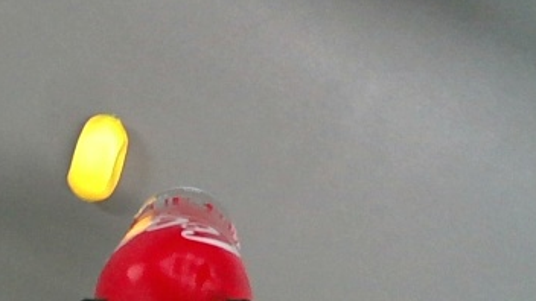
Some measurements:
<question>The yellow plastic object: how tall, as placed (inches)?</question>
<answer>1.9</answer>
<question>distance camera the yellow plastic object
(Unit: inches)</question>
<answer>20.8</answer>
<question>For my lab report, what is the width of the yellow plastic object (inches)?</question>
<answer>1.8</answer>
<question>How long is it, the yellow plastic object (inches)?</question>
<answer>3.1</answer>
